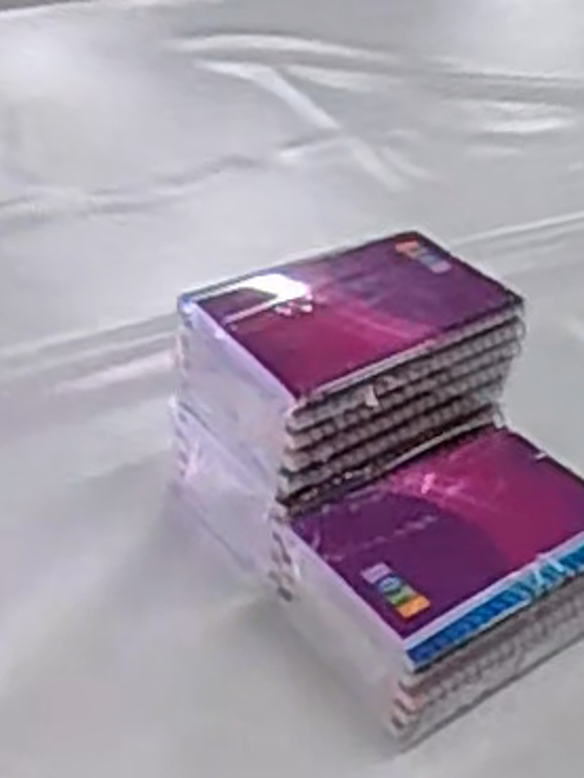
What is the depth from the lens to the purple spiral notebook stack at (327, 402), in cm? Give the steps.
Opposite edges: (209, 518), (522, 297)
Actual size across the line of sight ≈ 18.2 cm
Apparent size = √((522 − 209)² + (518 − 297)²) = 383 px
Focal length ≈ 1250 px
Distance = focal length × actual size / apparent size = 1250 × 18.2 / 383 = 59.4 cm
